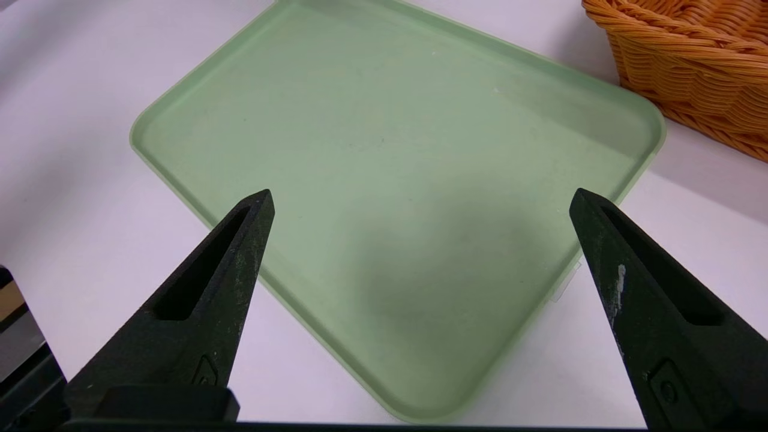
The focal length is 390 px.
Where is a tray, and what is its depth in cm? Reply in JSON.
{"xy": [422, 138], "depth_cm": 30.4}
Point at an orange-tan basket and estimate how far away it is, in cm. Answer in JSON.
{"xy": [689, 44], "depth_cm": 19.5}
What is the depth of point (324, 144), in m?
0.321
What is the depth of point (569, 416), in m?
0.205
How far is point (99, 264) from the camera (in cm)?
31.4
